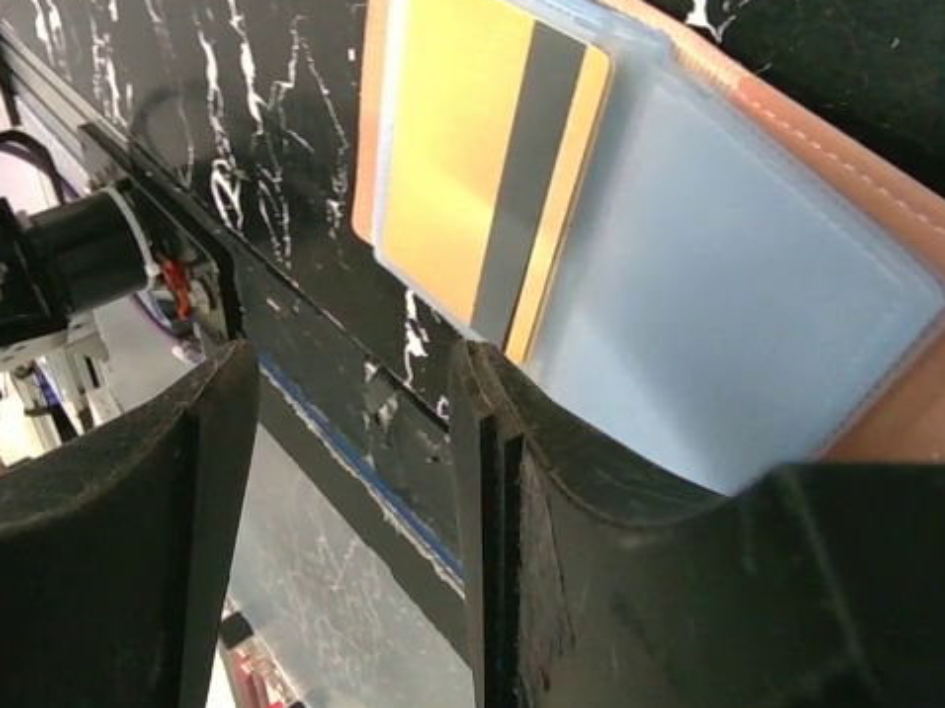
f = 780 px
1. Which thirds line would the card holder at (853, 313) have to cross the centre of the frame to reach: left or right?
left
2. If you counted objects on each side of the photo's vertical midline, which side's count, right or left, would leave out the card holder at (853, 313)?
left
